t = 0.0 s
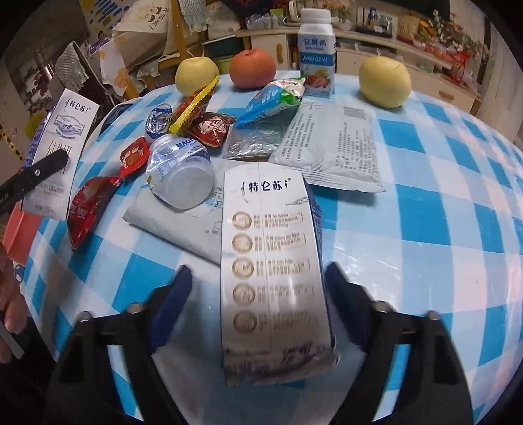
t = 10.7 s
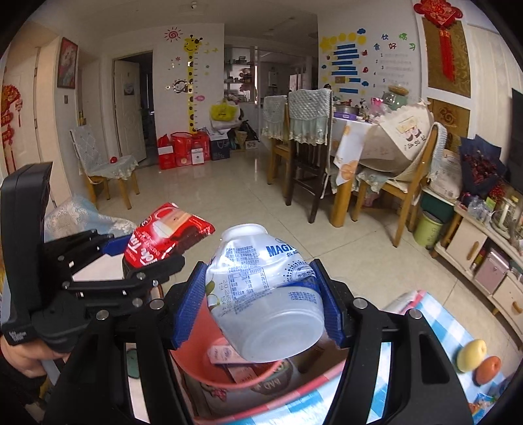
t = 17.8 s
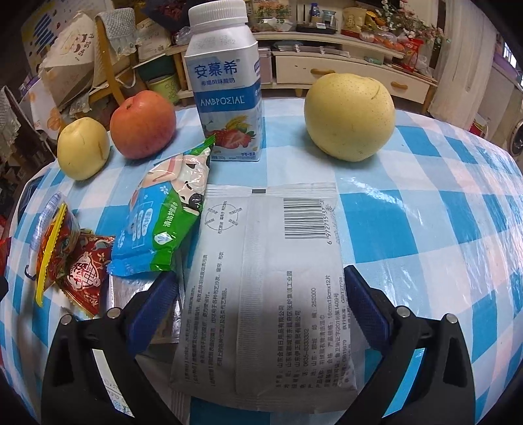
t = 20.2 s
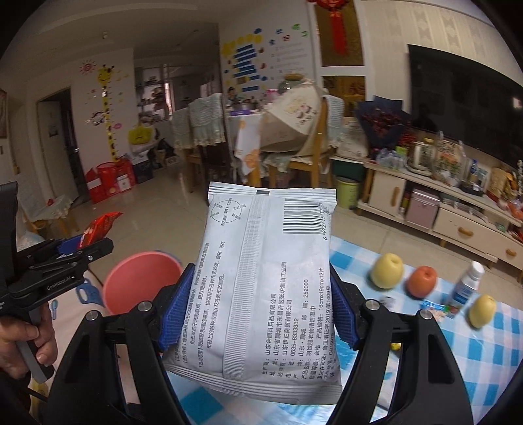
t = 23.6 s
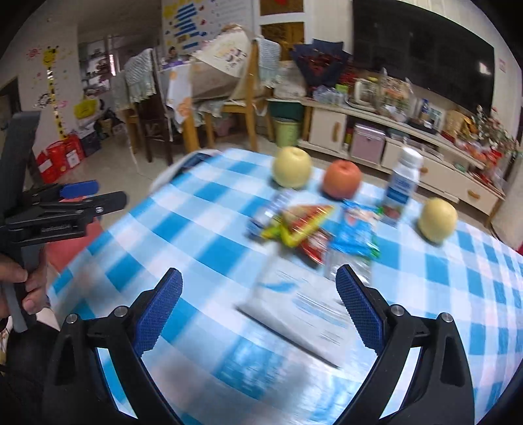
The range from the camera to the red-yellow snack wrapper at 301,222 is 245 millimeters.
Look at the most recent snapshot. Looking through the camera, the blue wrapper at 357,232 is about 269 millimeters away.
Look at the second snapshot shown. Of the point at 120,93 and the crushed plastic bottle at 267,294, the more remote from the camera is the point at 120,93.
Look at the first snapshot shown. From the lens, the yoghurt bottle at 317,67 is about 207 millimeters away.
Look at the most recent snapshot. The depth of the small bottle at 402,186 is 258 millimeters.
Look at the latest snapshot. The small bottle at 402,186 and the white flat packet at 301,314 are 247 millimeters apart.
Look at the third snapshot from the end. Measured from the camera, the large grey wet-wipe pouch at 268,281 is 94 millimeters away.
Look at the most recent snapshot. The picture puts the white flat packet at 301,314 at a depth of 191 millimeters.
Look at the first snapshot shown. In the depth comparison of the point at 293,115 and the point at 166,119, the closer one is the point at 166,119.
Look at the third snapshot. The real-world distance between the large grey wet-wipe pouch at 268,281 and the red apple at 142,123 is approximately 176 millimeters.
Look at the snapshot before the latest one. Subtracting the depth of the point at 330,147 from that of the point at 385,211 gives -257 millimeters.
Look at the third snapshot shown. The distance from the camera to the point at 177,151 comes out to 189 millimeters.
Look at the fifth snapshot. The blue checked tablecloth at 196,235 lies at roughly 302 millimeters from the camera.
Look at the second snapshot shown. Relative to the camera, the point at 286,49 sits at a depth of 3269 millimeters.
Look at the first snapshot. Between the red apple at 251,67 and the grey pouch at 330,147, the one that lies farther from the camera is the red apple.
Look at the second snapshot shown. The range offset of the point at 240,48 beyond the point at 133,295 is 2866 millimeters.
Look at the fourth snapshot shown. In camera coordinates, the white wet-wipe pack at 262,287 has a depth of 96 millimeters.
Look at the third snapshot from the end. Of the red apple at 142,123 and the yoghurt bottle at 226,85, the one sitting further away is the red apple.
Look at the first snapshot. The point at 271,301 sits 91 millimeters from the camera.
